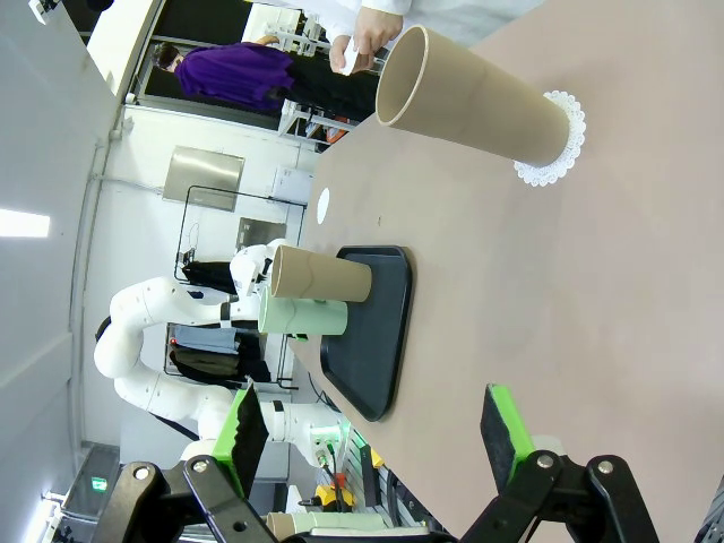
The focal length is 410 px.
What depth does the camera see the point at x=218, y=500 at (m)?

0.08m.

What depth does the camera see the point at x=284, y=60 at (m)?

2.10m.

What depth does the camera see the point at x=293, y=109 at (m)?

3.06m.

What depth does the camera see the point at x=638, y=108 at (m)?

0.25m.

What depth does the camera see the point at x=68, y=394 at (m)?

3.48m.

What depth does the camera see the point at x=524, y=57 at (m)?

0.38m.

